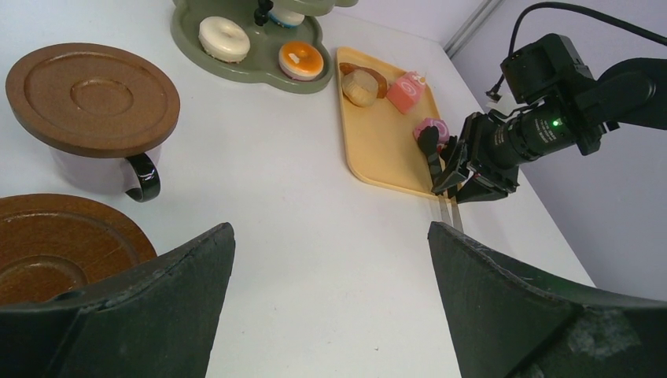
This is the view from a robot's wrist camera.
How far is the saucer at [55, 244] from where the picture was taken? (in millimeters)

Its depth is about 173 millimeters.

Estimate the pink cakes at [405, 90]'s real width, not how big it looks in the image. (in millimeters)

Approximately 57 millimeters.

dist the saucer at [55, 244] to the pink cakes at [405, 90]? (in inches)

~21.5 inches

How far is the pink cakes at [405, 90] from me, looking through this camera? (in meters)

Roughly 0.601 meters from the viewpoint.

